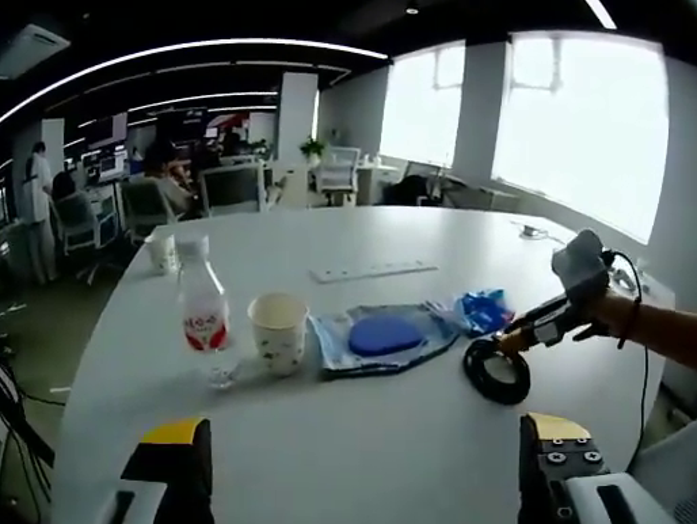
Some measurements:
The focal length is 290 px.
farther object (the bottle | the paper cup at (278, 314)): The paper cup
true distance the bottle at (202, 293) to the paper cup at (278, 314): 111 millimetres
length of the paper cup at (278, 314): 97 millimetres
